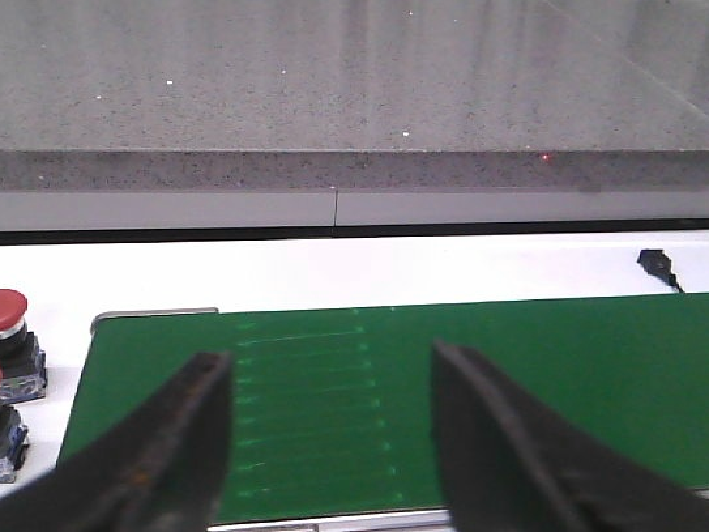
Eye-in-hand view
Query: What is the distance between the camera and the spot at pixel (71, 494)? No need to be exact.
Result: 7 centimeters.
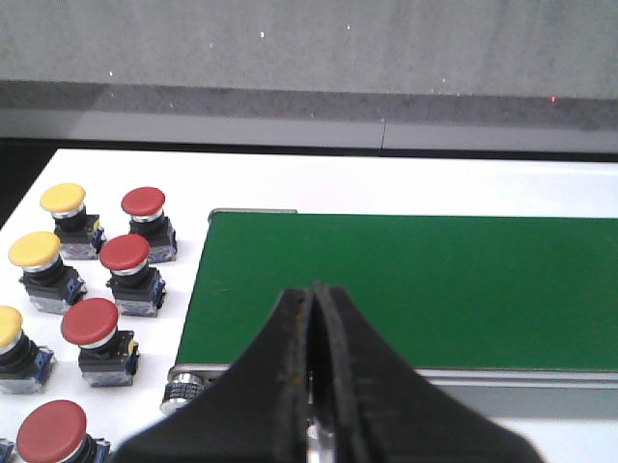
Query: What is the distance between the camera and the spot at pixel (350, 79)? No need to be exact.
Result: 57 centimeters.
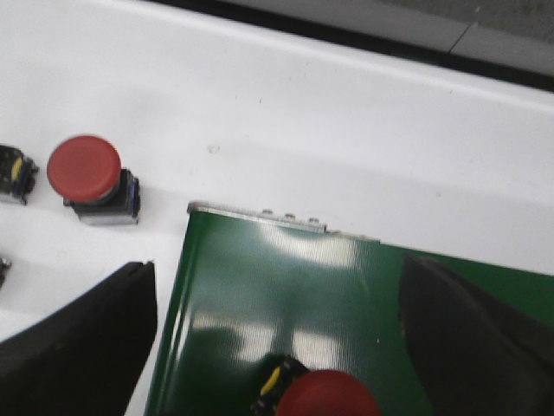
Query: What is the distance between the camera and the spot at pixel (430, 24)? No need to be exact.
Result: 34 centimeters.
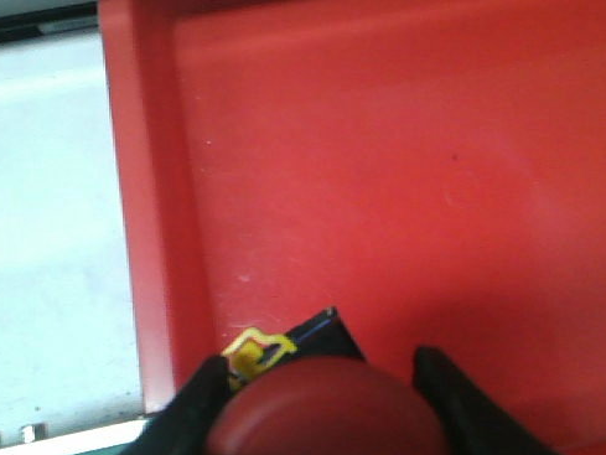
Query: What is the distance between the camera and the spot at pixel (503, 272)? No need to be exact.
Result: 25 centimeters.
